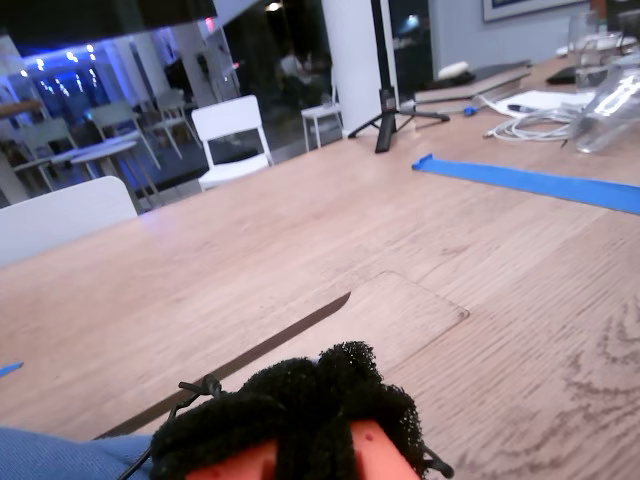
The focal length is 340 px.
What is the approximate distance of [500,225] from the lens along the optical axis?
31.5 centimetres

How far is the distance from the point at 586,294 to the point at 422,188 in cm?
26.4

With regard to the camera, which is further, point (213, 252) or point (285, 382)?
point (213, 252)

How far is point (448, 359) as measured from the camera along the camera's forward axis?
0.201 metres

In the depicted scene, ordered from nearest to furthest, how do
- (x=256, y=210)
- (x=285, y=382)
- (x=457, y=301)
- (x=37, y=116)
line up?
(x=285, y=382) → (x=457, y=301) → (x=256, y=210) → (x=37, y=116)

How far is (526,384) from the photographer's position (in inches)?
6.82

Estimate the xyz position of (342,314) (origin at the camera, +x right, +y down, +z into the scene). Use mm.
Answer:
(39, 59, 266)

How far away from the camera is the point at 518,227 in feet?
0.995

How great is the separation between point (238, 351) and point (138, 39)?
303.8cm

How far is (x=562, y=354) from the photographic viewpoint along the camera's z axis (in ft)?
0.591

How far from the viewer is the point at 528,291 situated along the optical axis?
228mm

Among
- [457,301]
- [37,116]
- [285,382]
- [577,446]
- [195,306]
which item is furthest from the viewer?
[37,116]

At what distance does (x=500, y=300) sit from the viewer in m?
0.230

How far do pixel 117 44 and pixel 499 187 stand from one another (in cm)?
298.2

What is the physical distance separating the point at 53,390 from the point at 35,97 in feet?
9.458

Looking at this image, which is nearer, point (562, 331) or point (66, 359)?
point (562, 331)

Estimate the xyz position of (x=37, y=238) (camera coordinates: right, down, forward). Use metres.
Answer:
(-0.475, -0.002, 0.631)

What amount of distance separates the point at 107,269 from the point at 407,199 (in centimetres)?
43.6

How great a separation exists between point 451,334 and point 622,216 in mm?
199

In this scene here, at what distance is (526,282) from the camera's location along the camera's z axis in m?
0.238

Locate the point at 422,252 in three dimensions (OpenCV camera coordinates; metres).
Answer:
(0.120, 0.012, 0.314)

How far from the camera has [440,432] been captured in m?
0.167

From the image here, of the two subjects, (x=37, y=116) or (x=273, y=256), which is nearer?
(x=273, y=256)
